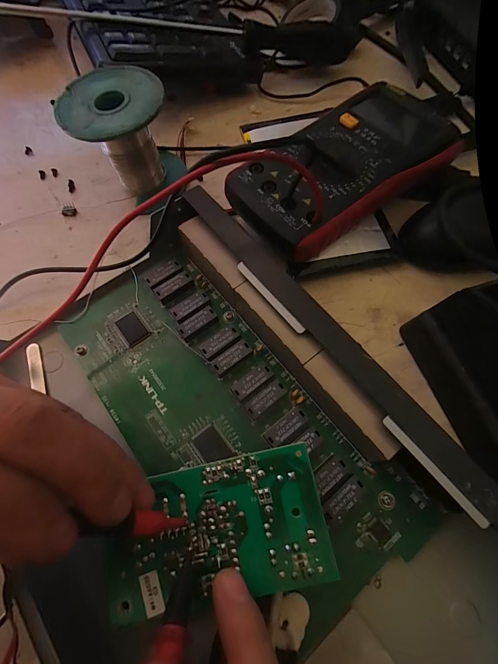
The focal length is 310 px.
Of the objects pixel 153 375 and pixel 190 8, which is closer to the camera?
pixel 153 375

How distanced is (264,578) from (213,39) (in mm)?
389

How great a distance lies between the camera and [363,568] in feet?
0.489

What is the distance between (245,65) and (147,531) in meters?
0.366

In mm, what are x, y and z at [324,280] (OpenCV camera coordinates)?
(54, -37, 220)

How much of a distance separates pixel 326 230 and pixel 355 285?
49 mm

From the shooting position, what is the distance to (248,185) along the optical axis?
0.660 feet

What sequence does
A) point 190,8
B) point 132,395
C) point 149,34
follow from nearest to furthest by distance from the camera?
point 132,395 → point 149,34 → point 190,8

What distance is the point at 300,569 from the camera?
0.402ft

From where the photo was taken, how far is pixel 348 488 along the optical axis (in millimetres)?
155

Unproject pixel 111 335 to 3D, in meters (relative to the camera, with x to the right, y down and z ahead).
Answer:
(-0.086, 0.002, 0.195)

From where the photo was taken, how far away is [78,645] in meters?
0.122

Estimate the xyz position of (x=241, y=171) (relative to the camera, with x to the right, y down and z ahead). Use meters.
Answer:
(-0.005, -0.107, 0.207)

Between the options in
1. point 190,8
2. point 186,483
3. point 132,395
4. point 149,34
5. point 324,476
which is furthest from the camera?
point 190,8

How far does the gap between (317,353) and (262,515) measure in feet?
0.263

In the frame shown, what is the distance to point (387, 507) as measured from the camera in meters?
0.158

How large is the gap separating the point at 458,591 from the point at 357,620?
52mm

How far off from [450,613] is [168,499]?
146 millimetres

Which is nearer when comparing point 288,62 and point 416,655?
point 416,655

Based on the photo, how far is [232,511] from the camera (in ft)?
0.432

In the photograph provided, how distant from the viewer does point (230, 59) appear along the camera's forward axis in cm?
27.8

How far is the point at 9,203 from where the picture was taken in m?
0.249

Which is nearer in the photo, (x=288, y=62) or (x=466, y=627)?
(x=466, y=627)
